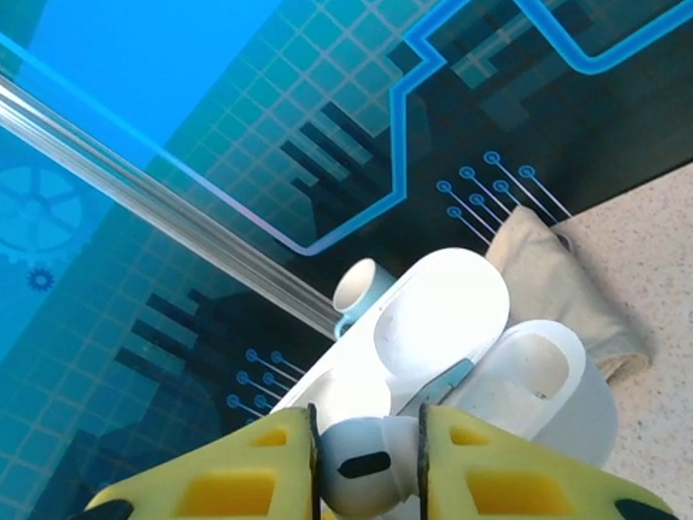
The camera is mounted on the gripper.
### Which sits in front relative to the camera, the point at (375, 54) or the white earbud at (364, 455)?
white earbud at (364, 455)

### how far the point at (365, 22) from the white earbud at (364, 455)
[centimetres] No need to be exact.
53

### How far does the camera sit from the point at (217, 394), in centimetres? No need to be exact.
78

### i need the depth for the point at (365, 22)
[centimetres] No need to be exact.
54

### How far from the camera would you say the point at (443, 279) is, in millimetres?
110

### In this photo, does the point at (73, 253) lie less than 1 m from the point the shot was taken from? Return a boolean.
true

